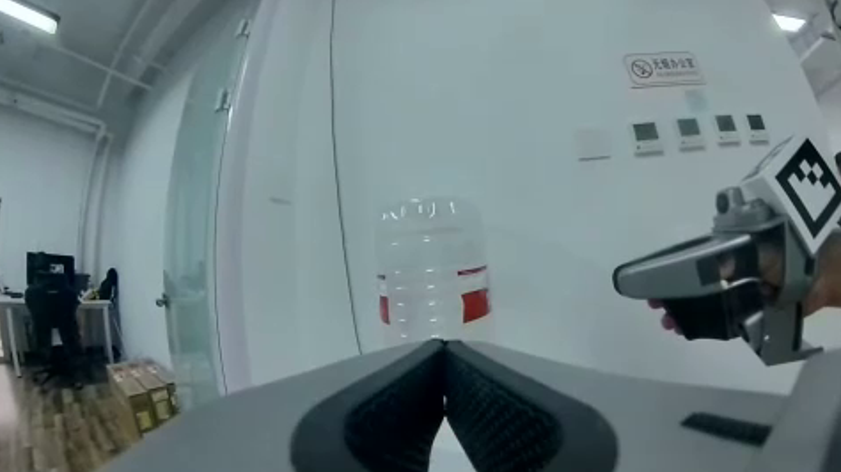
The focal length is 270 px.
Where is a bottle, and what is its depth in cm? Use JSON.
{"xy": [435, 268], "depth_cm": 49.5}
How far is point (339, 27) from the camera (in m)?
1.00
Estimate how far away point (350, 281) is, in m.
0.81
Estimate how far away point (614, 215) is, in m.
0.61
